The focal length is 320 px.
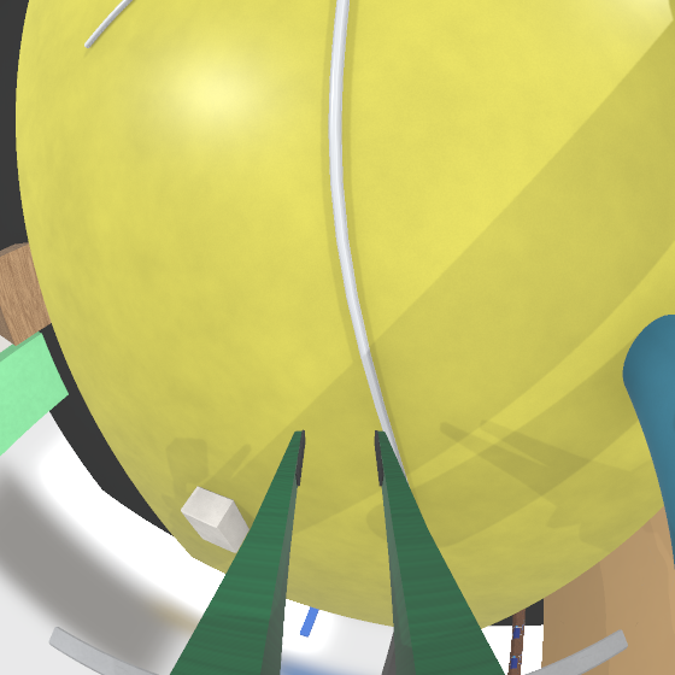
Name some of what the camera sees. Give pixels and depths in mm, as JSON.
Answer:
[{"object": "block", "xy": [216, 518], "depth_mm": 290}]

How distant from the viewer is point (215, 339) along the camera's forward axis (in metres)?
0.198

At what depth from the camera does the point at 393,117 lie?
4.30 inches

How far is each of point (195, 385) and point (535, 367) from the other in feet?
0.748

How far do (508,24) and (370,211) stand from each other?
0.357 feet

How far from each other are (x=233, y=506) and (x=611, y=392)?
361 mm

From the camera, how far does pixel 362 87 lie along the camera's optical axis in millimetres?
106

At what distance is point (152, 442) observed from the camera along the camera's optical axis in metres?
0.313

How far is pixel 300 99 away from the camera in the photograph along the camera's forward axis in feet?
0.375

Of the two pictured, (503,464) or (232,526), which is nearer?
(503,464)

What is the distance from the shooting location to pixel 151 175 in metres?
0.152

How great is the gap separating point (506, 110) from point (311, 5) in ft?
0.321

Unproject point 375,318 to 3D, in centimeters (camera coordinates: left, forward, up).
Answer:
(-1.9, 15.8, 0.9)

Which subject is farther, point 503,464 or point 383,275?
point 503,464

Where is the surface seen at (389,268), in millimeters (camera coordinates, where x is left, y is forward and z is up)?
(-24, 143, 32)

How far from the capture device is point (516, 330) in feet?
0.452

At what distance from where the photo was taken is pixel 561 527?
19.8 centimetres

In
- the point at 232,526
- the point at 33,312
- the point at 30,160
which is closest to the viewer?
the point at 30,160
